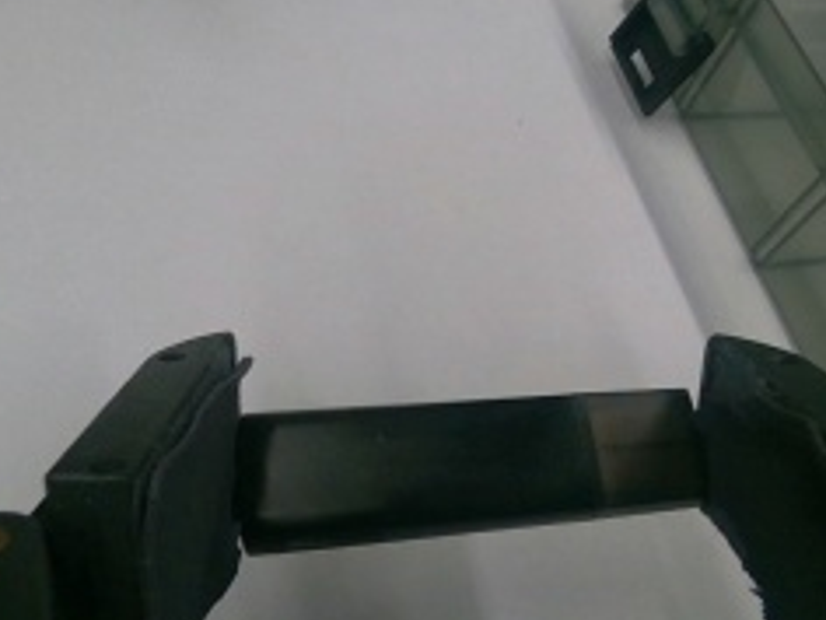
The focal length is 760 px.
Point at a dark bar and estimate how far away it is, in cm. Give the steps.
Position in the image: (376, 474)
Edges: (241, 485), (698, 456)
Size in pixels = √((698 - 241)² + (485 - 456)²) = 458 px
True size ≈ 5.1 cm
Depth = focal length × true size / size in pixels = 760 × 5.1 / 458 = 8.5 cm
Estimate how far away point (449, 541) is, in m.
0.140
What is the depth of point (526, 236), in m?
0.177
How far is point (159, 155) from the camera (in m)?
0.171
